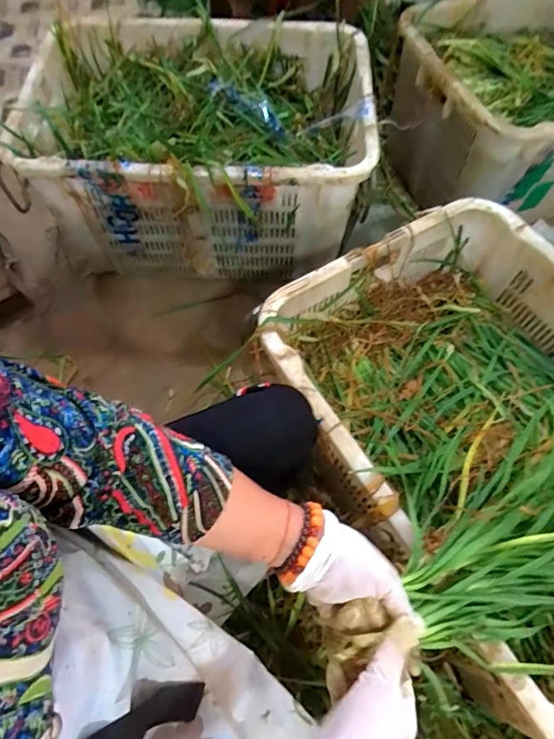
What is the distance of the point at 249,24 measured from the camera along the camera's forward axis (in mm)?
1111

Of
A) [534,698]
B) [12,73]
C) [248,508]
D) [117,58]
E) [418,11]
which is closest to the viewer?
[248,508]

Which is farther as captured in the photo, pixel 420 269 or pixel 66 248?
pixel 66 248

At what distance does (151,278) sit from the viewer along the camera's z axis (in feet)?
3.836

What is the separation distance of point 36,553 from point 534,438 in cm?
68.5

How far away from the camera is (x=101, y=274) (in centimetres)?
119.2

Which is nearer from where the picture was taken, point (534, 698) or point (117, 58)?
point (534, 698)

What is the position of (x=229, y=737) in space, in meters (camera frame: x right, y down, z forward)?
(-0.042, 0.329, 0.423)

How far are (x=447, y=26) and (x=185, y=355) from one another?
104.9 centimetres

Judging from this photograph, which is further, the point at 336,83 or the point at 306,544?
the point at 336,83

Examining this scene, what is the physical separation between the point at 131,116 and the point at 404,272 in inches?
30.72

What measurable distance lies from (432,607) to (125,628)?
267 millimetres

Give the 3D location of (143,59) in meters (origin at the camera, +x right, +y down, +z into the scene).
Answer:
(-0.360, -0.835, 1.219)

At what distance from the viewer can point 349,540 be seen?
1.278 feet

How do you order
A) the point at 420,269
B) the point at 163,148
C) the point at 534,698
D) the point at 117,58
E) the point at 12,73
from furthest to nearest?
the point at 12,73, the point at 117,58, the point at 163,148, the point at 420,269, the point at 534,698

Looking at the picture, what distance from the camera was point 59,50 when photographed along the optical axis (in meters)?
1.059

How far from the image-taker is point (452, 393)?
0.737m

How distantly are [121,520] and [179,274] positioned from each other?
2.961 feet

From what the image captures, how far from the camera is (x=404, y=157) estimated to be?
128.6cm

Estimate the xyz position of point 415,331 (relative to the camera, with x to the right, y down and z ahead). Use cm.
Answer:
(24.0, -6.7, 79.9)

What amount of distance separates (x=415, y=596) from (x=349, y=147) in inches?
36.57

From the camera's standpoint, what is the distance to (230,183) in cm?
84.3

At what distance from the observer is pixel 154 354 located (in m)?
1.088
